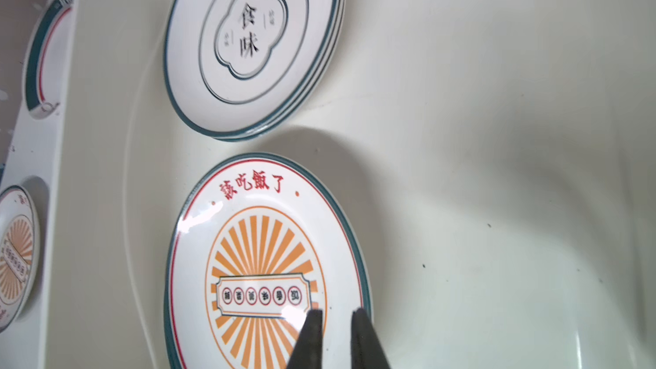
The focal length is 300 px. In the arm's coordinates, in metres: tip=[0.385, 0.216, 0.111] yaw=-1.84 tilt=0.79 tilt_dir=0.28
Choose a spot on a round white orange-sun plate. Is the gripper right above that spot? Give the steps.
Round white orange-sun plate: pixel (253, 260)
Going straight down, the gripper lands at: (408, 270)
Gap right in the image: about -0.106 m
Gap up in the image: about 0.002 m
Image right, in the arm's axes = (cos(yaw), sin(yaw)) = (cos(-1.84), sin(-1.84)) = (-0.266, -0.964)
Image up, in the arm's axes = (-sin(yaw), cos(yaw)) = (0.964, -0.266)
Move = gap right * image right + gap up * image up = -0.106 * (-0.266, -0.964) + 0.002 * (0.964, -0.266) = (0.030, 0.102) m
Target = tip + move = (0.385, 0.216) + (0.030, 0.102) = (0.415, 0.318) m
Distance to move = sqrt(0.030^2 + 0.102^2) = 0.106 m
Lined up (within 0.02 m)? 0.106 >= 0.02, so no
